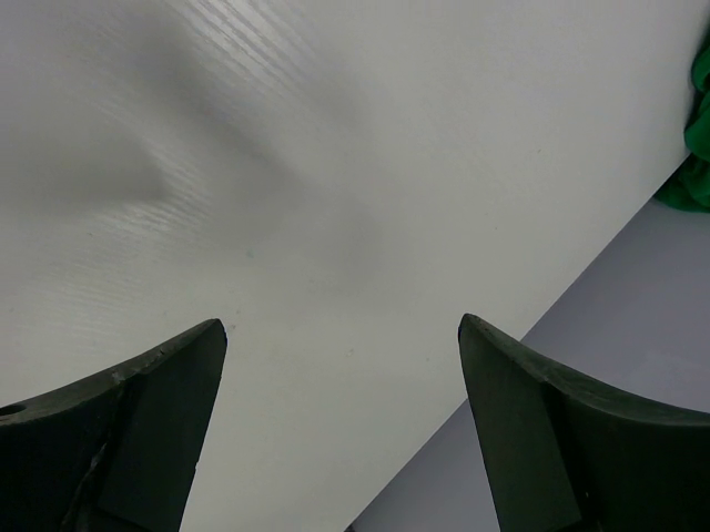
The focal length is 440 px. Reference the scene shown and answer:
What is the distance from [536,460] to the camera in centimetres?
8.8

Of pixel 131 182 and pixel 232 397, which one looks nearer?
pixel 131 182

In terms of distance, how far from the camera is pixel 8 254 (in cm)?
15.6

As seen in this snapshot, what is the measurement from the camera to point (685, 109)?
1.065ft

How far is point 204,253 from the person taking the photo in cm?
19.5

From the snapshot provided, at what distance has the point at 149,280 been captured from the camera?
18.9 cm

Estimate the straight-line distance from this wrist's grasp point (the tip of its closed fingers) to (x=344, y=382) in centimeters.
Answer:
17.0

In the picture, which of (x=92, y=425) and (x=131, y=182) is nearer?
(x=92, y=425)

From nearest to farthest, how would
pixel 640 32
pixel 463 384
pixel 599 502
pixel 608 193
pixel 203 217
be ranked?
pixel 599 502
pixel 203 217
pixel 640 32
pixel 608 193
pixel 463 384

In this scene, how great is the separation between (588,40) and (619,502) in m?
0.252

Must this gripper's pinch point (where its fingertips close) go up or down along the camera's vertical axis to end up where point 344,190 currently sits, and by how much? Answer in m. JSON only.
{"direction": "up", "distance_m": 0.058}

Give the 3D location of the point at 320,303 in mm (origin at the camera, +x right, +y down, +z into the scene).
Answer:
(-21, 19, 250)

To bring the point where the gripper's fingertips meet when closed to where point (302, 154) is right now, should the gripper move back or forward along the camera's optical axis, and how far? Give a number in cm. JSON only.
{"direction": "forward", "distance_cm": 4.2}

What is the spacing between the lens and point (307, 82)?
0.572 ft

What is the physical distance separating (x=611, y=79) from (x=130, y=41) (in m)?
0.263

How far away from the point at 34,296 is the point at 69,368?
4.2 cm

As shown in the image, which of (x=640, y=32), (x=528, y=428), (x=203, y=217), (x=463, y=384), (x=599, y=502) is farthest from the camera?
(x=463, y=384)

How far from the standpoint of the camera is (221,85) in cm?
15.9

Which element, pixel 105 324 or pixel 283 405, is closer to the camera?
pixel 105 324

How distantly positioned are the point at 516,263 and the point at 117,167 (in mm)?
272

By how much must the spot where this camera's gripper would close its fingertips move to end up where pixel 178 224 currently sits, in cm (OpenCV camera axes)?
(-6.9, -3.8, 3.2)

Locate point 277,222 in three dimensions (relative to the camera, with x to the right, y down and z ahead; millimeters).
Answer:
(-37, -22, 205)

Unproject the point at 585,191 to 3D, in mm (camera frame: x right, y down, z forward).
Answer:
(168, -58, 321)

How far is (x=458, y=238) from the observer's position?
27.9 cm

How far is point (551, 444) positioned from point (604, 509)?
0.050ft

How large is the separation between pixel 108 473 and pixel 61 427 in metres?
0.018

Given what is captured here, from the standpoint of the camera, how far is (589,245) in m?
0.374
